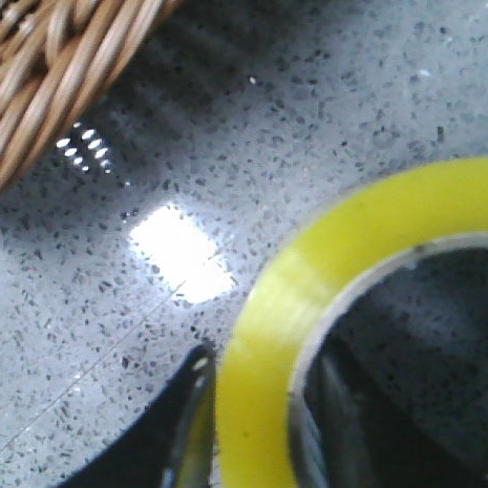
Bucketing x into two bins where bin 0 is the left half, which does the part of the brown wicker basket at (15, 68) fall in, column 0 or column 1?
column 0
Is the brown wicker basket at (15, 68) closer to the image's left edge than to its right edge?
yes
